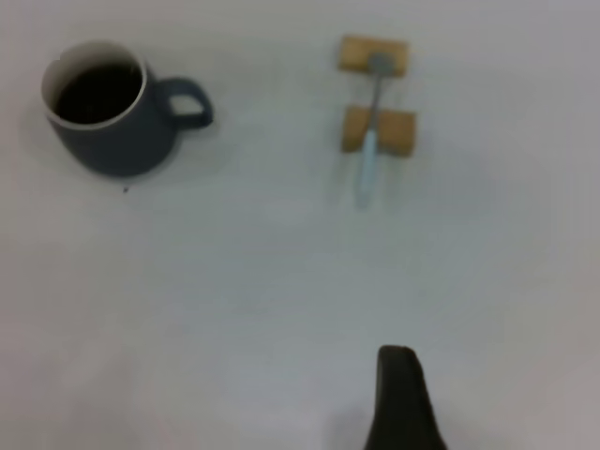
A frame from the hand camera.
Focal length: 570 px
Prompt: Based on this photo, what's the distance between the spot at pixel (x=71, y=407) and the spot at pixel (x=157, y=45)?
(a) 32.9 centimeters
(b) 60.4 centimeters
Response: (a)

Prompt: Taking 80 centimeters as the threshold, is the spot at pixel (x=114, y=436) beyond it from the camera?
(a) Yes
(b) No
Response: (b)

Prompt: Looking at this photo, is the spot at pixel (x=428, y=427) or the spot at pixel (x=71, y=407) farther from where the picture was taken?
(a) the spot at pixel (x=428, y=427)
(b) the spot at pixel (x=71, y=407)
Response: (b)

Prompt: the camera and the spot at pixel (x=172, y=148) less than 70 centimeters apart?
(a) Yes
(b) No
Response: (a)

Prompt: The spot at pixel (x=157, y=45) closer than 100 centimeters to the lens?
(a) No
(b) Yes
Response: (b)

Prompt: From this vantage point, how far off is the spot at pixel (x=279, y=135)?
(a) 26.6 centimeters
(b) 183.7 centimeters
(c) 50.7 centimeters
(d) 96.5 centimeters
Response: (c)

